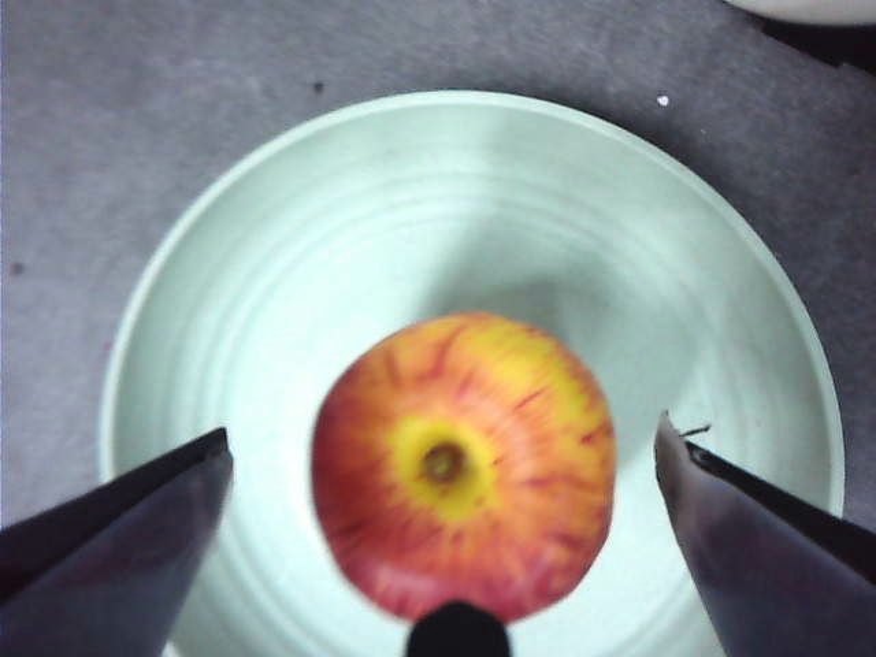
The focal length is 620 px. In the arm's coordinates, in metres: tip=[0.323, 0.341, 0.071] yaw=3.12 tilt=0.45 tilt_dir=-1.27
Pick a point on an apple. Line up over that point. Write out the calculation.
Apple: at (464, 467)
Where the gripper would land: (448, 445)
Error right in the image ~ 0.005 m
Error up in the image ~ -0.003 m
Image right, in the arm's axes = (cos(yaw), sin(yaw)) = (cos(3.12), sin(3.12)) = (-1.000, 0.022)
Image up, in the arm's axes = (-sin(yaw), cos(yaw)) = (-0.022, -1.000)
Move = error right * image right + error up * image up = 0.005 * (-1.000, 0.022) + (-0.003) * (-0.022, -1.000) = (-0.005, 0.003) m
Goal = tip + move = (0.323, 0.341) + (-0.005, 0.003) = (0.318, 0.344) m
Length of the move = sqrt((-0.005)**2 + 0.003**2) = 0.006 m
Lined up to begin with (within 0.02 m)? 0.006 < 0.02, so yes
